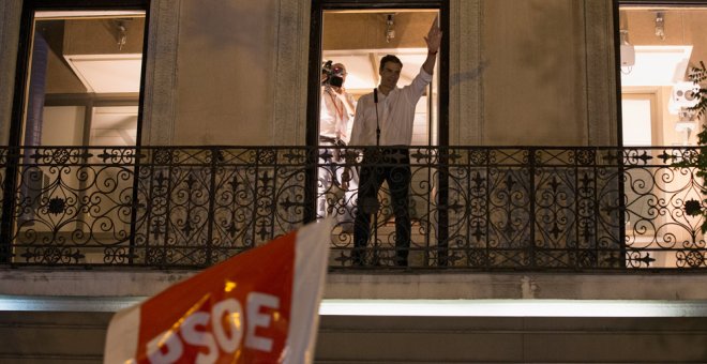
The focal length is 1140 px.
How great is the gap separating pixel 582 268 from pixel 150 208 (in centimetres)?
393

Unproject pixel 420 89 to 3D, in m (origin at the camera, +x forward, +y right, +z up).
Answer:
(10.77, 0.63, 0.87)

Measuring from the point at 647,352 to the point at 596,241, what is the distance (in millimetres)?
1111

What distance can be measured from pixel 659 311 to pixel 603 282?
714mm

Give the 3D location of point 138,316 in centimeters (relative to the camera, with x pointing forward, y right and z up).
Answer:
(459, -86, -54)

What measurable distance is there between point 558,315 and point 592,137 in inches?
72.3

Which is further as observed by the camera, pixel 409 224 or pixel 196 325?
pixel 409 224

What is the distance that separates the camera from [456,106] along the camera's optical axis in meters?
11.2

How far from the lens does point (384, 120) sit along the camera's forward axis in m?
10.7

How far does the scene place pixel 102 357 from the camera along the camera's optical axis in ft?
34.1

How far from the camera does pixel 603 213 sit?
10625 millimetres

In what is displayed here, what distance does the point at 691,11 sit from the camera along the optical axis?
1164cm

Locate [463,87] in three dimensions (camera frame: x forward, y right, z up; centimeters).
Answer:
(1122, 108, 93)

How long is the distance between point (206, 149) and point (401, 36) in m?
2.48

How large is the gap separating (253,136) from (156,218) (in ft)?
4.20

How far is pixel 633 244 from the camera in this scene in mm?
10477

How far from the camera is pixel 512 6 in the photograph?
37.4 ft

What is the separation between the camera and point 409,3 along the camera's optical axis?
11.7 m

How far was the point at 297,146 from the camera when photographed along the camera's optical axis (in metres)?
10.4

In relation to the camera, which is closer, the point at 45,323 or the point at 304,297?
the point at 304,297

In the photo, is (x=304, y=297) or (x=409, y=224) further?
(x=409, y=224)
